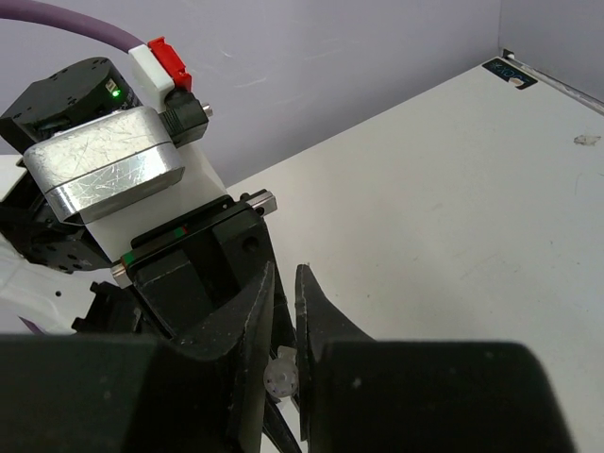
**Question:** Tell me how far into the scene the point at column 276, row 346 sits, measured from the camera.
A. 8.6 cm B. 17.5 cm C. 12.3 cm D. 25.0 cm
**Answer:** B

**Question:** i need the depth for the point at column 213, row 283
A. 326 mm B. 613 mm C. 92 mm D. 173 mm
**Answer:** D

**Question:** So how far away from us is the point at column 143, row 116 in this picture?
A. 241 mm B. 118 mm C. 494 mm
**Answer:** B

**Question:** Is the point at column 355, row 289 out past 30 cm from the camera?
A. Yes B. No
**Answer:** A

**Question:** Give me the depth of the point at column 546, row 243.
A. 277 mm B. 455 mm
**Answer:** B

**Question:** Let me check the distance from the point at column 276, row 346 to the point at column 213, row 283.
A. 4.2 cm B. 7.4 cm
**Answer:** A

